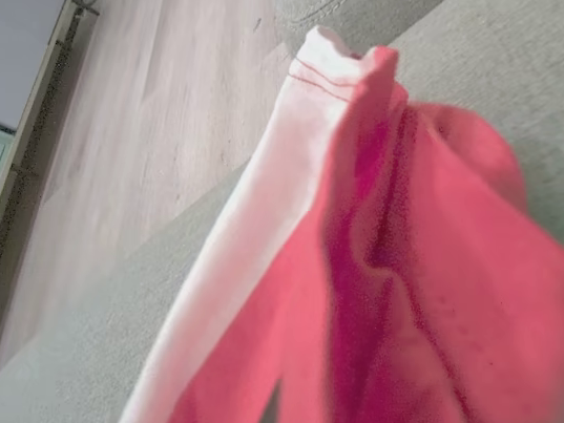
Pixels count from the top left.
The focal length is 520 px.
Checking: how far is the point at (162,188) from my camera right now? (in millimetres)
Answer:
1319 millimetres
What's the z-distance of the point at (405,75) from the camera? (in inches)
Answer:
7.2 inches
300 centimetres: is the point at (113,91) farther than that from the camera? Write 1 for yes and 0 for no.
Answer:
0
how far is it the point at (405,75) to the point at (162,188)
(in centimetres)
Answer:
118.2 centimetres
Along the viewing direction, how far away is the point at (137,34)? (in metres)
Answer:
2.072 metres
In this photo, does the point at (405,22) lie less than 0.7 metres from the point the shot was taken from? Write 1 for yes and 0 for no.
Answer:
1
